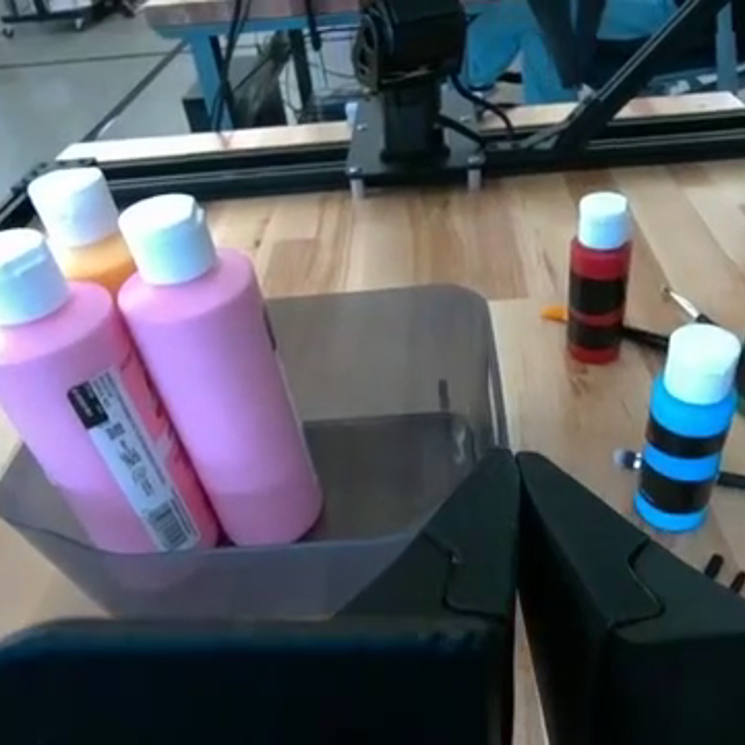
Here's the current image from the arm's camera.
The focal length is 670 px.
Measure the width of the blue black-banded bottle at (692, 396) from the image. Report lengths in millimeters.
32 millimeters
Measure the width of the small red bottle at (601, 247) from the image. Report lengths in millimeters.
32 millimeters
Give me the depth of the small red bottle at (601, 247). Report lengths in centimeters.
It's roughly 36.0 centimeters from the lens.
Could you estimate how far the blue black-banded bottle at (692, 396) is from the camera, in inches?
Maybe 10.4 inches.
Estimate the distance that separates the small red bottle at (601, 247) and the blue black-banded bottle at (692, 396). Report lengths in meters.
Around 0.125 meters, point to point.
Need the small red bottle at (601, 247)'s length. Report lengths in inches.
About 4.0 inches.
